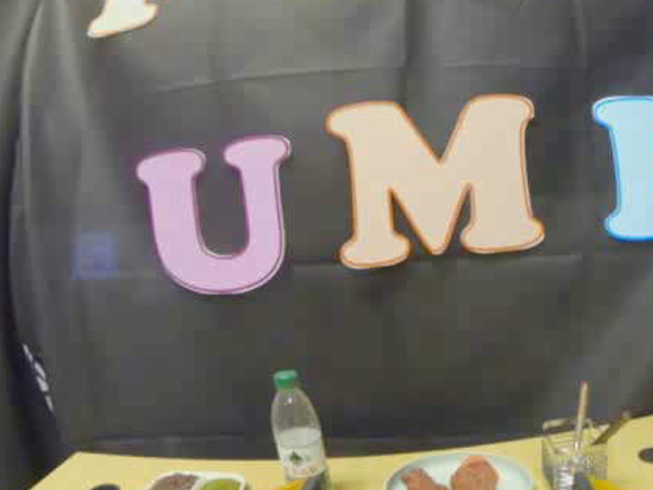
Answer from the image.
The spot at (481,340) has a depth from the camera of 0.86 m.
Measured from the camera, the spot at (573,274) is 0.84 m away.
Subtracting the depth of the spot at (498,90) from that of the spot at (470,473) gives -0.22 m.
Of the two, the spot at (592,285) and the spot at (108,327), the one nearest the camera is the spot at (592,285).
